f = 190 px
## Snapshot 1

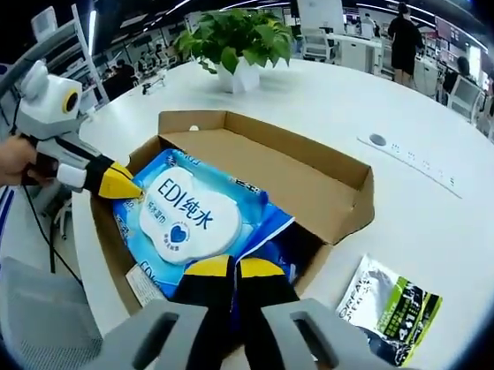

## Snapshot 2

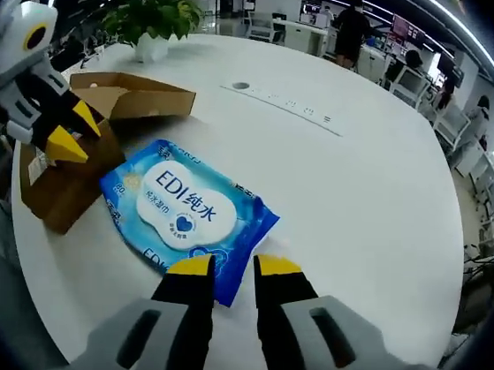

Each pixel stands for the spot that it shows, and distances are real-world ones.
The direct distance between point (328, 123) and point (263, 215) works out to 26.7 cm.
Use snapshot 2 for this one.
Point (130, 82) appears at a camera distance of 33.2 cm.
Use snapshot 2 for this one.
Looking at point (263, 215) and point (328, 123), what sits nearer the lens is point (263, 215).
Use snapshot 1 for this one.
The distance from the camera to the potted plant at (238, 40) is 40.3 cm.
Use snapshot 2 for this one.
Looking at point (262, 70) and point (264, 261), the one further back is point (262, 70).
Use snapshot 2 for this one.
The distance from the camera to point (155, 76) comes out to 43.0 cm.
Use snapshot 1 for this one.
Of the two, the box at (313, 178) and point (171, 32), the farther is point (171, 32).
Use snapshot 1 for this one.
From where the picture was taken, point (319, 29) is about 202.7 cm away.
